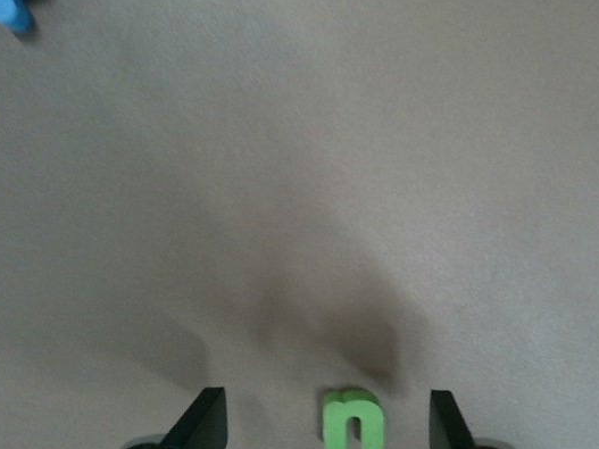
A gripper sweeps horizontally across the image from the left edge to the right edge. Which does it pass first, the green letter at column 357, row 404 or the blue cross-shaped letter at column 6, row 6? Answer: the blue cross-shaped letter
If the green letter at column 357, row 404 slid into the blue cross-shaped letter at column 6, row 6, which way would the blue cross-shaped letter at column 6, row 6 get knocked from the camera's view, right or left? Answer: left
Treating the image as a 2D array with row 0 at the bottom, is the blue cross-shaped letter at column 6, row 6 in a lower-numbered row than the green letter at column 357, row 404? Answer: no
